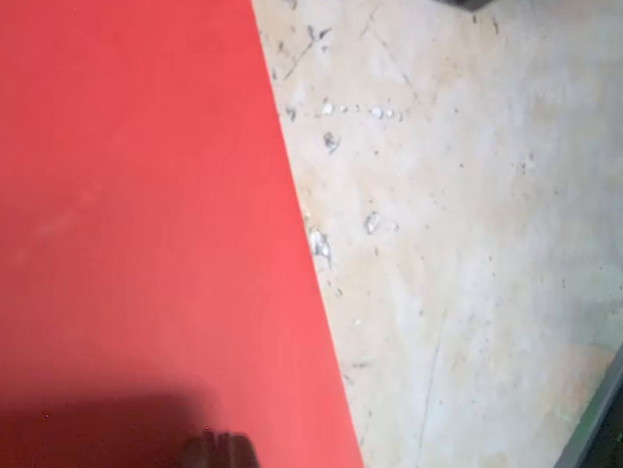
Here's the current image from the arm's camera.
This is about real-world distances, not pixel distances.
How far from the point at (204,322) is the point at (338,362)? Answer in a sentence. distance from the point at (338,362) to the point at (204,322) is roughly 48 millimeters
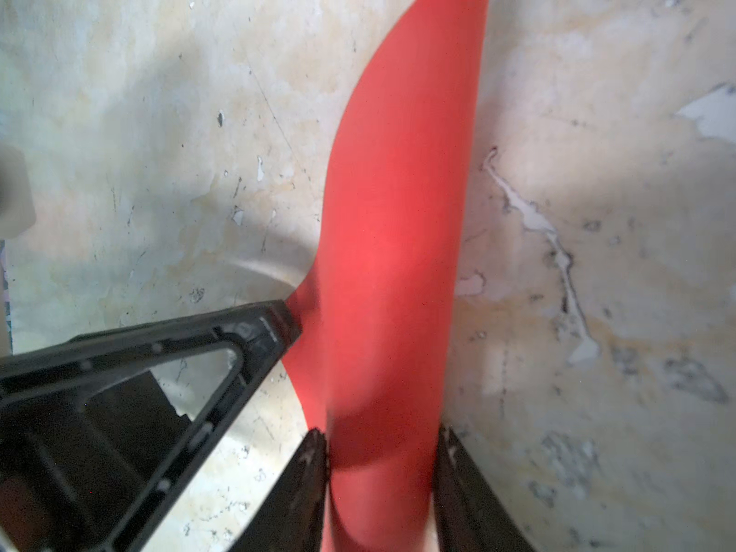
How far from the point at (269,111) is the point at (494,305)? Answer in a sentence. distance from the point at (494,305) to the point at (269,111) is roughly 98 millimeters
